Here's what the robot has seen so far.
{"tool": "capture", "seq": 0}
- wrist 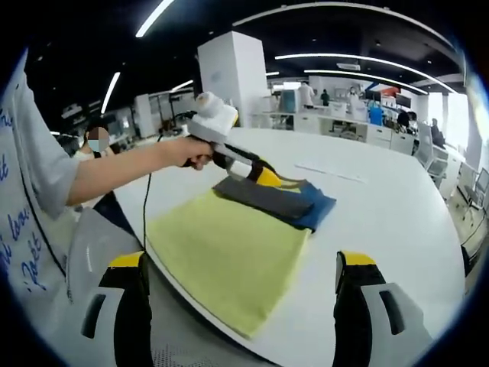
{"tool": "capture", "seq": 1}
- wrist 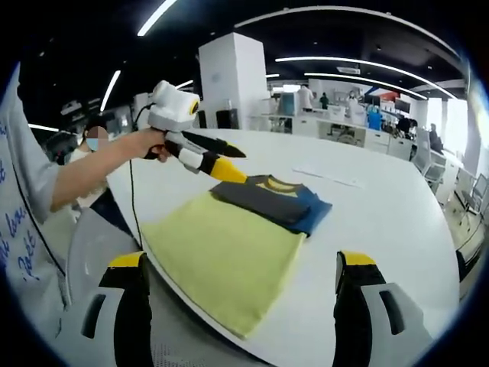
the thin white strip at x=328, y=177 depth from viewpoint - 55.1 centimeters
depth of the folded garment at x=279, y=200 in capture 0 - 42.8 centimeters
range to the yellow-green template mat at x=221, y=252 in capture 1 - 31.3 centimeters
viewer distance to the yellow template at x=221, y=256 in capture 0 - 29.7 centimeters
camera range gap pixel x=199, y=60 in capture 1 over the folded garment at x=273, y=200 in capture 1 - 229.6 centimeters
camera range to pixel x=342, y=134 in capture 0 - 368.8 centimeters
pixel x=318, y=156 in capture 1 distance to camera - 74.6 centimeters
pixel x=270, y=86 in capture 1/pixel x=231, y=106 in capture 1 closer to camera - Pixel x=231, y=106 in capture 1
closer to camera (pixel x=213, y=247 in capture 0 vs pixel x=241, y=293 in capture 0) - Pixel x=241, y=293 in capture 0
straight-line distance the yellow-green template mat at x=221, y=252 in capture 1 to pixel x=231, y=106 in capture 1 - 307.5 centimeters
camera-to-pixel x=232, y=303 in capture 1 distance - 21.2 centimeters
